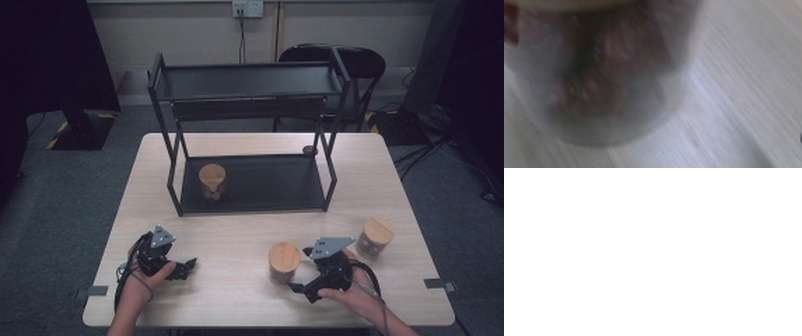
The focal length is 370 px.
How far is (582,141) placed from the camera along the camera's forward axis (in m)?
0.121

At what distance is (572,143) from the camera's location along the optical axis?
0.122 meters

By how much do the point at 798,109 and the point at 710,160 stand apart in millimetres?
35

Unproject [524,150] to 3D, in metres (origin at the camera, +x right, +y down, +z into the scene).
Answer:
(-0.043, 0.022, 0.120)

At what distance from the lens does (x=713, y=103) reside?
0.132 metres

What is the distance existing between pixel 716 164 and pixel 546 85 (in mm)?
60

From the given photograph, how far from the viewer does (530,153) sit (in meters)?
0.120

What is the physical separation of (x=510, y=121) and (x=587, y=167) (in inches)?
1.26

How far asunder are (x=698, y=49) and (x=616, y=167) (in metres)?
0.054

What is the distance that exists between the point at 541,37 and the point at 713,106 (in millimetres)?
68

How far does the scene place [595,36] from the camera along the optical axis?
0.085 metres

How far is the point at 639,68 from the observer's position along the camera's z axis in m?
0.092

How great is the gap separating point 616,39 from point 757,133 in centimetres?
6.5

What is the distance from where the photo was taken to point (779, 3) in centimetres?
15.3

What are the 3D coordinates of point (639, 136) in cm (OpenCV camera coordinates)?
(-0.5, 1.8, 12.5)

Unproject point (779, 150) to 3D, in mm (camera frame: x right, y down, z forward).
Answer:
(39, 21, 126)

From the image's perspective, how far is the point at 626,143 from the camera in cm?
12.4

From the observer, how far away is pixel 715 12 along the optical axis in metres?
0.150
